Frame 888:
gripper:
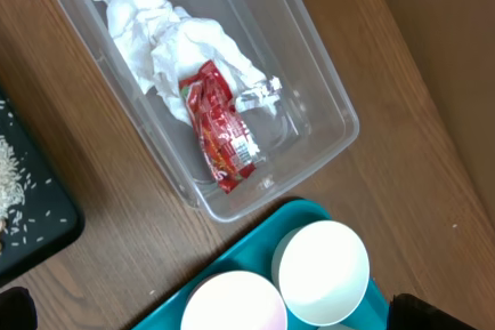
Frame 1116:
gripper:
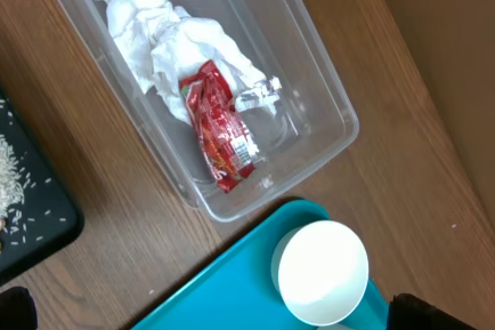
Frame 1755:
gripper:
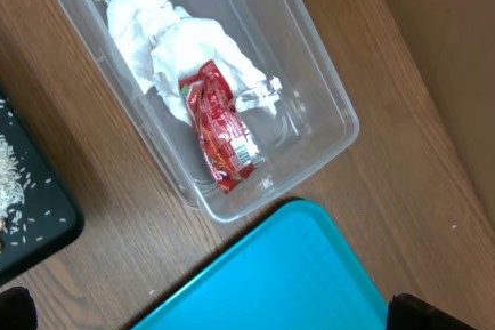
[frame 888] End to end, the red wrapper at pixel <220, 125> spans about one hundred twenty-five millimetres.
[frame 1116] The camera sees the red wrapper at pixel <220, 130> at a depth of four hundred four millimetres.
